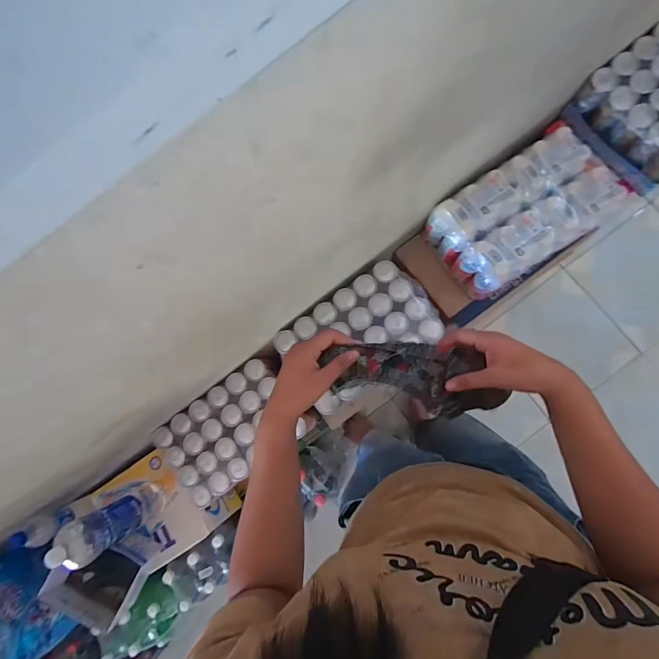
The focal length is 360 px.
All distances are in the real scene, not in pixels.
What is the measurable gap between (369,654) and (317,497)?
938mm

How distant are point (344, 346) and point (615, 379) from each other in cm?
133.1

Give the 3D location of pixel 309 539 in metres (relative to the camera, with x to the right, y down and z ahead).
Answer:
(-0.059, 0.629, 1.081)

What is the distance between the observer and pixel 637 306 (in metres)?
1.379

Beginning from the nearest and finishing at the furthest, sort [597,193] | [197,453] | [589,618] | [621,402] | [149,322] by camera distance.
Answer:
[589,618]
[149,322]
[597,193]
[197,453]
[621,402]

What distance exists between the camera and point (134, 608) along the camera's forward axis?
3.471ft

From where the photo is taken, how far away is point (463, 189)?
0.780m

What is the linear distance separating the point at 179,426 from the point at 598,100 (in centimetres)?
119.5

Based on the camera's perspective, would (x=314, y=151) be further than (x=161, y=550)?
No

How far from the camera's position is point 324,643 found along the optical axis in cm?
20.6

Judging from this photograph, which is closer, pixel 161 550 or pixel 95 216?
pixel 95 216

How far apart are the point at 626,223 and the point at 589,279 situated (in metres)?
0.232

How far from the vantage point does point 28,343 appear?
326 mm

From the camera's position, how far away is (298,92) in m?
0.299

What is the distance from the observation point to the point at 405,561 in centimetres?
27.2

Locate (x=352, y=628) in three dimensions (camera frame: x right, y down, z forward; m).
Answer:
(0.013, 0.172, 0.208)

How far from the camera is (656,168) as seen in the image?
2.412ft

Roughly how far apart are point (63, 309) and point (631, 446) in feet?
5.506

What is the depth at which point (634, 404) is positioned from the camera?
1.277 metres

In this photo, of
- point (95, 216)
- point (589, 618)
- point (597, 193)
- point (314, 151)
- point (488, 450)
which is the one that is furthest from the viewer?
point (597, 193)

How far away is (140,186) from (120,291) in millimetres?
152

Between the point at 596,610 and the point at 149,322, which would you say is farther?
the point at 149,322

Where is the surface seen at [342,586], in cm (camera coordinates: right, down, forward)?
(0.8, 16.2, 22.7)
